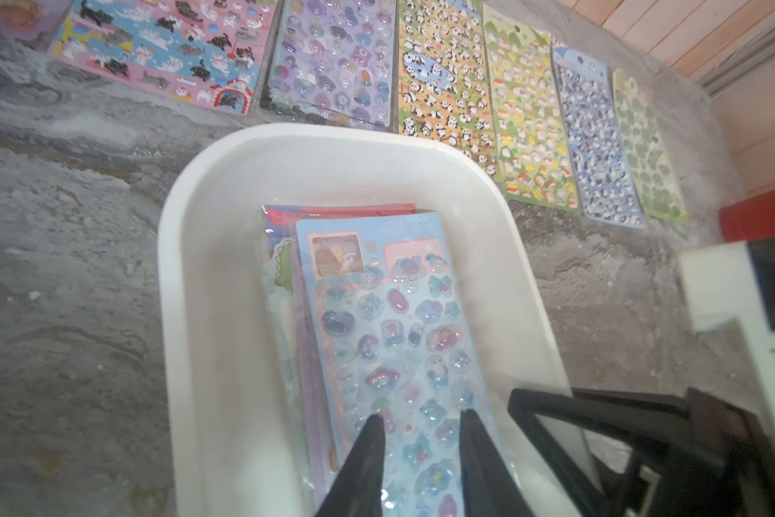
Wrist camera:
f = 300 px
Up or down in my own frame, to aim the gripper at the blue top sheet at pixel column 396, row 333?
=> down
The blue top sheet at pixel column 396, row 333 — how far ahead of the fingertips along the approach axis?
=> around 6.4 centimetres
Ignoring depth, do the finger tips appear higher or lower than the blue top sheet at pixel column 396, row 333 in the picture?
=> lower
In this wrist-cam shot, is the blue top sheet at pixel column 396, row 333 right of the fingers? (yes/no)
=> no
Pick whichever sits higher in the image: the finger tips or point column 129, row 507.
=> the finger tips
